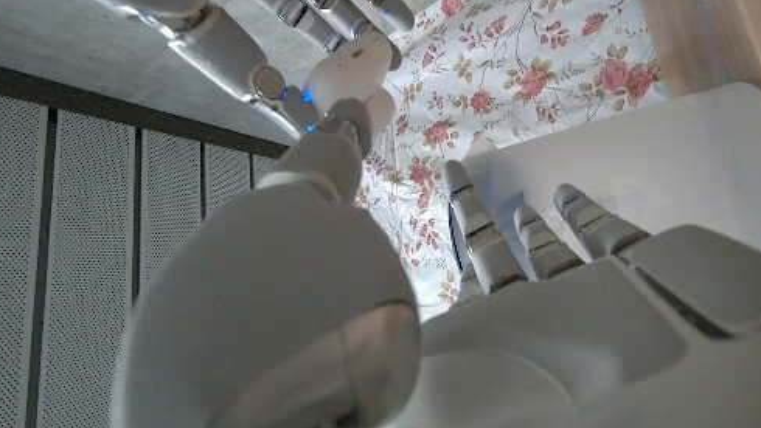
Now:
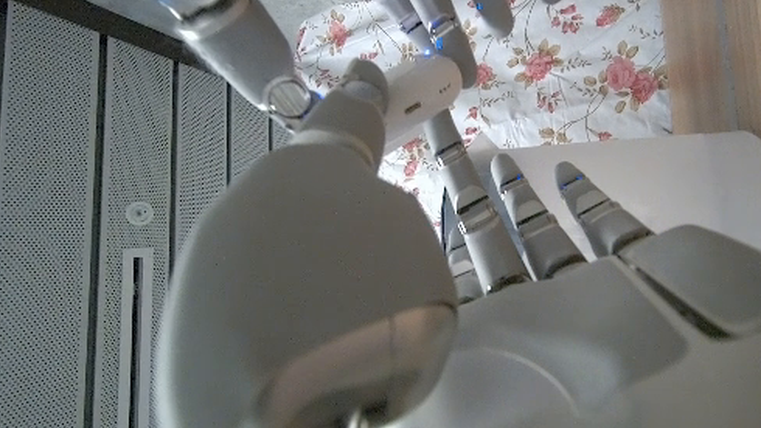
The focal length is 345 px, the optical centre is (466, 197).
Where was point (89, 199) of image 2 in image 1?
[128, 279]
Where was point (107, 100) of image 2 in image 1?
[143, 185]
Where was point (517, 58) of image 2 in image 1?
[513, 79]
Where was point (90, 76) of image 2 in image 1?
[128, 166]
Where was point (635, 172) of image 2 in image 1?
[632, 139]
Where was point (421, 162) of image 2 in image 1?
[433, 192]
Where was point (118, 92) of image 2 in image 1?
[153, 177]
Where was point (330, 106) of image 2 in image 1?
moved
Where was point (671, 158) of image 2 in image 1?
[666, 120]
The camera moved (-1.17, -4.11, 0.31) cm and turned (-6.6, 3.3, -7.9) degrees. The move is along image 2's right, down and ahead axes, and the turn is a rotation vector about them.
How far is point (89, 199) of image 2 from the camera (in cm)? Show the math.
In image 1: (128, 279)
Lens distortion: small
Without the rotation = (128, 279) rotated by (6.6, -3.3, 7.9) degrees = (86, 191)
Shift in y = 191 − 199 = -8 px, too small to triangulate
Depth ≈ 104.8 cm
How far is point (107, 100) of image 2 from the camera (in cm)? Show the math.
In image 1: (143, 185)
Lens distortion: small
Without the rotation = (143, 185) rotated by (6.6, -3.3, 7.9) degrees = (105, 94)
Shift in y = 94 − 100 = -6 px, too small to triangulate
Depth ≈ 110.8 cm
